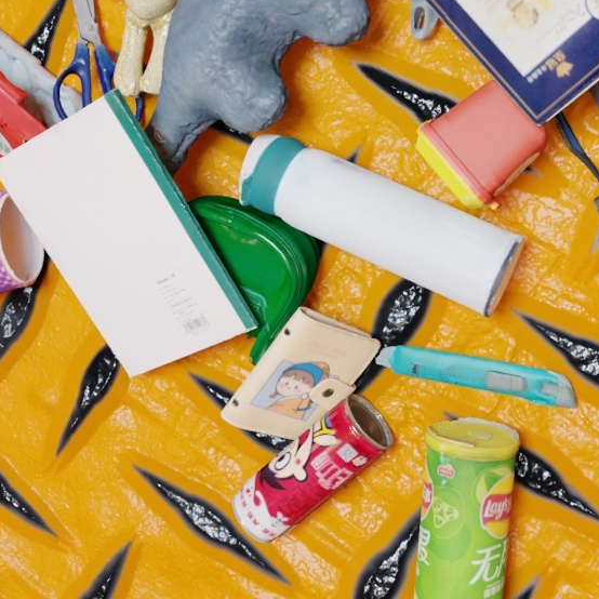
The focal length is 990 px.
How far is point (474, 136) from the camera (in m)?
0.689
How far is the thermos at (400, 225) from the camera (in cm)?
76.5
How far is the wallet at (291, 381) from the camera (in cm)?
78.7
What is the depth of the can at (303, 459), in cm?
79.4
